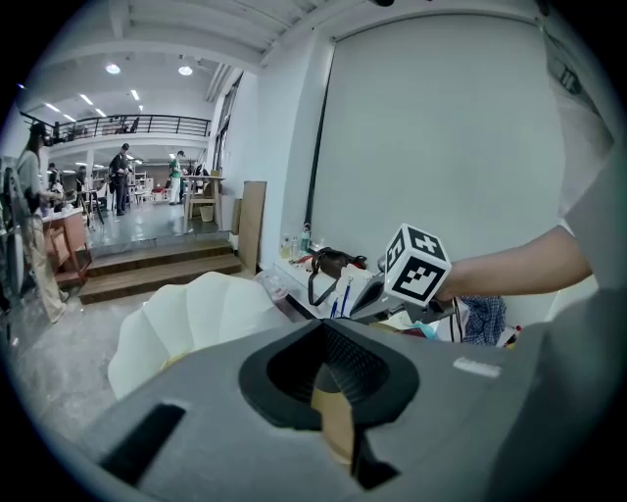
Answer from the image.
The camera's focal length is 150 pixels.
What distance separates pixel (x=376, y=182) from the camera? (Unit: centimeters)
83.8 cm
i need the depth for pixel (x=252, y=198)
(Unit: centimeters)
147.3 cm
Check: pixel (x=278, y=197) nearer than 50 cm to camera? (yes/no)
no
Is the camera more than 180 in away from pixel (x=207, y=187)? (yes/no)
no
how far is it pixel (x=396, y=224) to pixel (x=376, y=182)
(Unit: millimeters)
283 mm
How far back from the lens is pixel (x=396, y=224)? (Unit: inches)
31.3 in
